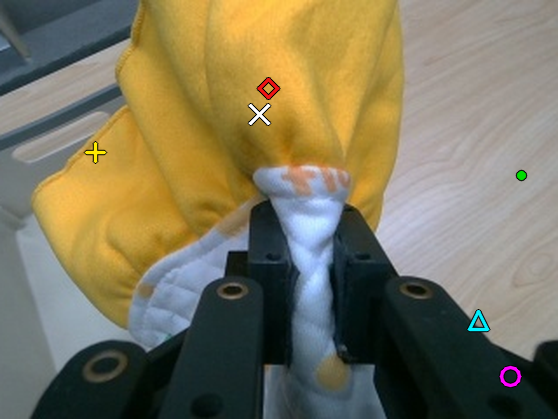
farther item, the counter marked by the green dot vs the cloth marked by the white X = the counter
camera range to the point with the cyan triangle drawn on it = 306 mm
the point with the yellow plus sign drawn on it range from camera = 160 mm
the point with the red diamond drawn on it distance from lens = 77 mm
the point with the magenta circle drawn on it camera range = 53 mm
